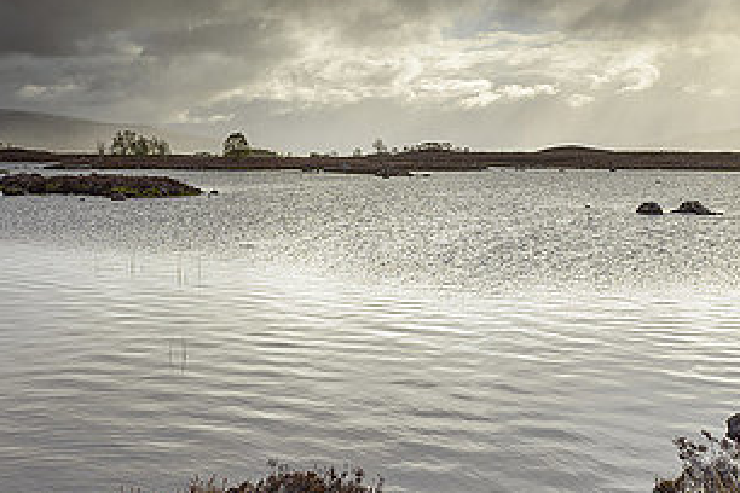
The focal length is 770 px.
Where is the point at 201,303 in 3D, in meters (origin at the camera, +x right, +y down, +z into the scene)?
(-5.45, 1.84, 25.08)

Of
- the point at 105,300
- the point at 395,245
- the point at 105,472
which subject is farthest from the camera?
the point at 395,245

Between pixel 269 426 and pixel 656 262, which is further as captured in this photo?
pixel 656 262

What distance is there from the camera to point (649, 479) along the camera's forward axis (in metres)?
11.4

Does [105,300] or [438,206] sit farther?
[438,206]

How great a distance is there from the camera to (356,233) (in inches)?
1911

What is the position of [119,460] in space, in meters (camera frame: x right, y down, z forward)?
(-3.77, 3.22, 11.75)

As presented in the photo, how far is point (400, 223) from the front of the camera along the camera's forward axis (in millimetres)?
56001

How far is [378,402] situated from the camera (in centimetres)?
1481

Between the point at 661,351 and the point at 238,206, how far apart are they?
186 feet

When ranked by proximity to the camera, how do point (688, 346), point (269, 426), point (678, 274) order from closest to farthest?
point (269, 426)
point (688, 346)
point (678, 274)

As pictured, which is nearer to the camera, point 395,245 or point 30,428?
point 30,428

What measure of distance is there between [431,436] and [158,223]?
146 ft

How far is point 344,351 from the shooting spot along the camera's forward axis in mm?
18757

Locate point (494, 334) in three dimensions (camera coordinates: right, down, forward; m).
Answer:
(3.31, 2.35, 20.61)

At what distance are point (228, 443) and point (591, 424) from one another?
6.23 metres

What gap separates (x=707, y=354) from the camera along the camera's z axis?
61.9ft

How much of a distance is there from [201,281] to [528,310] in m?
12.5

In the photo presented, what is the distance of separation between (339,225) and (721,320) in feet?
109

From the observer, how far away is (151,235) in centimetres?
4614

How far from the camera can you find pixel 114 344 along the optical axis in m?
19.2

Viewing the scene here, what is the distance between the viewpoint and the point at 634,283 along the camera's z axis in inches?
1147

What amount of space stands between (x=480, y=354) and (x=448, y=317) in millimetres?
4382
